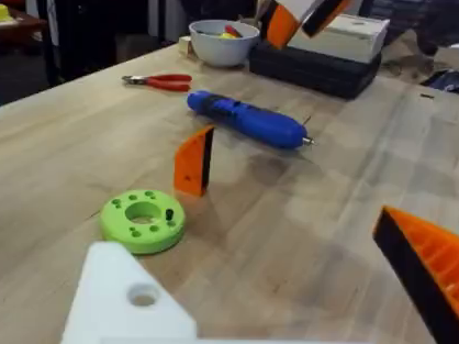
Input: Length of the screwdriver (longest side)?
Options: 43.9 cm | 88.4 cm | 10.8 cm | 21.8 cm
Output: 21.8 cm
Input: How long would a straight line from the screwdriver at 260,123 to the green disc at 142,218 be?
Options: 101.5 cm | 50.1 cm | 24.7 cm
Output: 24.7 cm
